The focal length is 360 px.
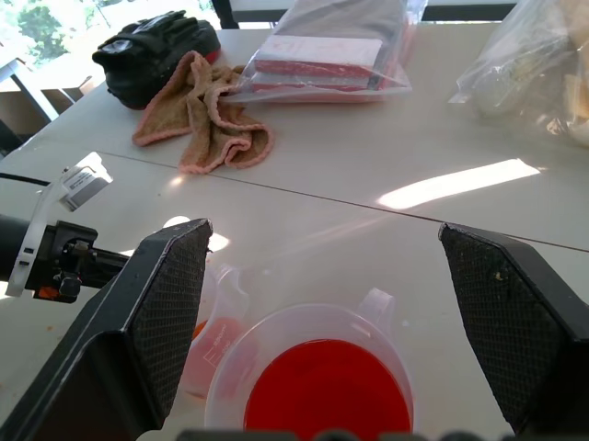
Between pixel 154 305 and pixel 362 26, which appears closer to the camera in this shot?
pixel 154 305

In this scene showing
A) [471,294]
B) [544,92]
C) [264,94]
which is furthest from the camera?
[264,94]

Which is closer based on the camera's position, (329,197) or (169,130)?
(329,197)

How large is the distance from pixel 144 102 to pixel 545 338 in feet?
2.06

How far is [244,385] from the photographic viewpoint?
18.6 cm

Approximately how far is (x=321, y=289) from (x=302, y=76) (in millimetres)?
290

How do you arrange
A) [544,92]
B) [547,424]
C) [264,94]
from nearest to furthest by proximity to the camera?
[547,424] → [544,92] → [264,94]

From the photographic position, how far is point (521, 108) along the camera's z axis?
1.251 feet

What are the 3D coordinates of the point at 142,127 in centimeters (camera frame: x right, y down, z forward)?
(-22.2, -14.1, 54.1)

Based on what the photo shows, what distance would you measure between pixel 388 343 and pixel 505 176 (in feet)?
0.81

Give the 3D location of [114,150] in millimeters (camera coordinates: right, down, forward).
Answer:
(-269, -109, 553)

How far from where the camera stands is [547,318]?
0.06 metres

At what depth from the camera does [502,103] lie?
0.39 m

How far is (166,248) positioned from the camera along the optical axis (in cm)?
7.4

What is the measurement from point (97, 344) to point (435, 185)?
0.36 m

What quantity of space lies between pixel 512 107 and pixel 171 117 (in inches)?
17.18

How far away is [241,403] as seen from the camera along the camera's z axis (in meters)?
0.18

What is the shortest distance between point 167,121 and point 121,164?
9.4 cm

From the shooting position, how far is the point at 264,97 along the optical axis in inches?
18.84

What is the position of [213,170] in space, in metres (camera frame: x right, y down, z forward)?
(-0.100, -0.065, 0.469)

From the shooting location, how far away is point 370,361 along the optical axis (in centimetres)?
19.0

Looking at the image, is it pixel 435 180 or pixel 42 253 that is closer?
pixel 42 253

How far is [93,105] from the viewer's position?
0.66m
